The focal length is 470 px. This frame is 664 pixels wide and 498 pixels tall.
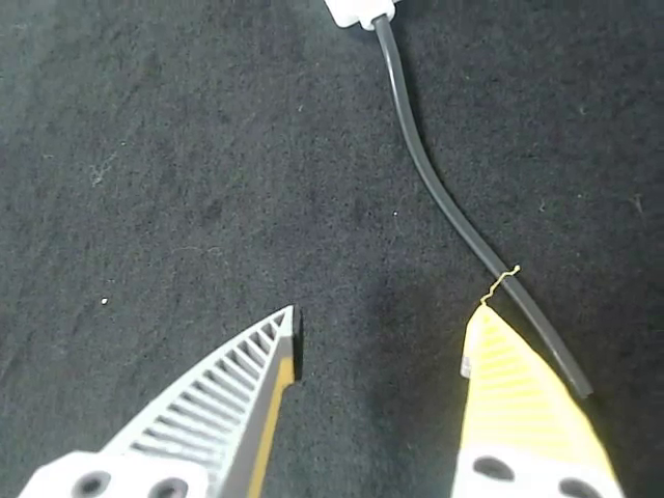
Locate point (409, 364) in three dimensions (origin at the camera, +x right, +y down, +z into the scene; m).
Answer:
(0.027, 0.037, 0.146)

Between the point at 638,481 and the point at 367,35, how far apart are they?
0.16 meters

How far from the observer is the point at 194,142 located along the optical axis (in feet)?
0.62

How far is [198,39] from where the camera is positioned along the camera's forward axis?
197 millimetres

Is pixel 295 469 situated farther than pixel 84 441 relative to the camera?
No

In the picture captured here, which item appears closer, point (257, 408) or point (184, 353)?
point (257, 408)

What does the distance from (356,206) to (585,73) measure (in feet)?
0.27

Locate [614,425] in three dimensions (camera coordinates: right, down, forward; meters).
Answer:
(0.079, 0.049, 0.126)

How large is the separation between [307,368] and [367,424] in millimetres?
26

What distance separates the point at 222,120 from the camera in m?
0.18

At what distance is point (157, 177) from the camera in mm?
191

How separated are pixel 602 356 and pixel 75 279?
0.622 feet

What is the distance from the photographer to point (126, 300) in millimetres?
184

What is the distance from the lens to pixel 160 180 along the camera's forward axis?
0.623ft

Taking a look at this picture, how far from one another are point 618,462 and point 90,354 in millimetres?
179

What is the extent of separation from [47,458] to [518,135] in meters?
0.21

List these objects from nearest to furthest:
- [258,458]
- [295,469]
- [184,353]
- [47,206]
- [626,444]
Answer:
[258,458] → [626,444] → [295,469] → [184,353] → [47,206]

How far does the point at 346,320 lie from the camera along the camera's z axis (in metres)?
0.15

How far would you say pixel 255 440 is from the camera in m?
0.09

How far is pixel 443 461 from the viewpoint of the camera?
0.453 feet

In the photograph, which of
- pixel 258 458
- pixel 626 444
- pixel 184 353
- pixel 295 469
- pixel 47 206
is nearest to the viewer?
pixel 258 458

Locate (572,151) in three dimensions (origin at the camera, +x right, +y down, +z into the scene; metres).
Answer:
(0.076, -0.028, 0.143)

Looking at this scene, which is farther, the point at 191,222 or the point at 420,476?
the point at 191,222
